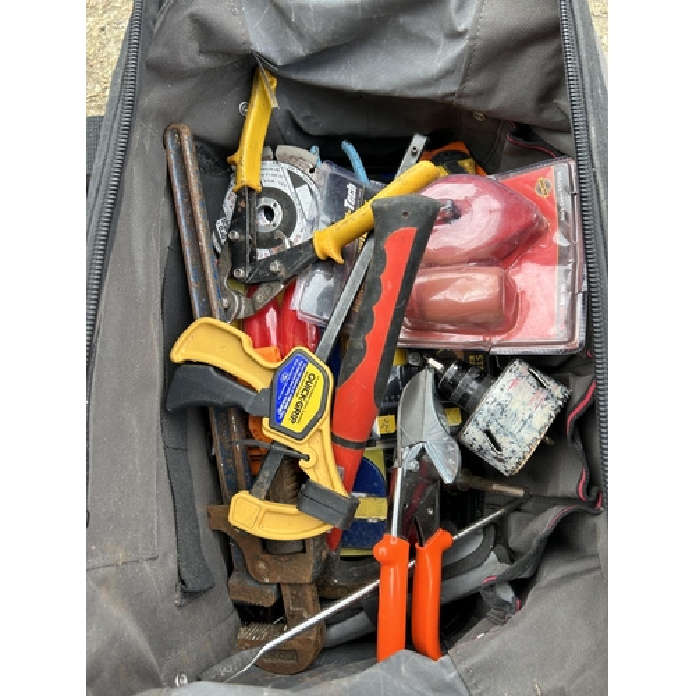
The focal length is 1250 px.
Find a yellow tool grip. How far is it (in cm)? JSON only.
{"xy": [312, 443], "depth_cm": 107.6}
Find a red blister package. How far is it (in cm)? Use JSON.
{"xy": [519, 267], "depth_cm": 112.8}
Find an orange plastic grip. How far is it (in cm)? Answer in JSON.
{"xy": [428, 595], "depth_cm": 107.4}
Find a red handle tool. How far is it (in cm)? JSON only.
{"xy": [376, 326], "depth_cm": 105.9}
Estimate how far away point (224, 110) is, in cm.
113.9
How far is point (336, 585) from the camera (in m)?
1.150
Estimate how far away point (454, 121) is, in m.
1.192
